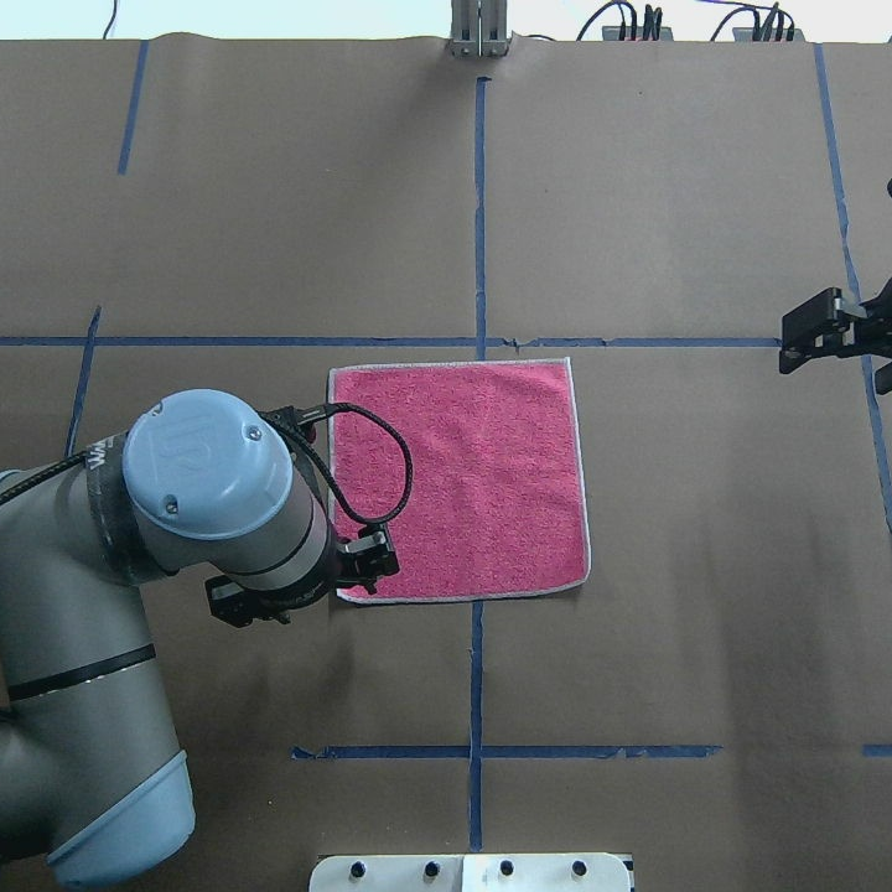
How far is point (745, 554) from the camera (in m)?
0.821
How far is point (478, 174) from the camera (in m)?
0.973
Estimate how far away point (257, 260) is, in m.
0.930
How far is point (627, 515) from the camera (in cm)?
83.2
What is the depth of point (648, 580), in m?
0.812
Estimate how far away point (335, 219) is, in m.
0.945
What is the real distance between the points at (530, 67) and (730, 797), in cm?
81.6
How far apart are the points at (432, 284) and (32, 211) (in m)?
0.447
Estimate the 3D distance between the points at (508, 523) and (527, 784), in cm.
23.2
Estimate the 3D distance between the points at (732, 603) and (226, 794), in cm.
47.7
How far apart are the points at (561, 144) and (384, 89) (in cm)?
22.1
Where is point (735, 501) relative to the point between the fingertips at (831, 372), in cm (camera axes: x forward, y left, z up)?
10.4, 5.4, -11.6
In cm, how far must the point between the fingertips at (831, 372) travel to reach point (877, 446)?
16.6
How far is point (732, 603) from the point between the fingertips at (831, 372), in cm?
22.9
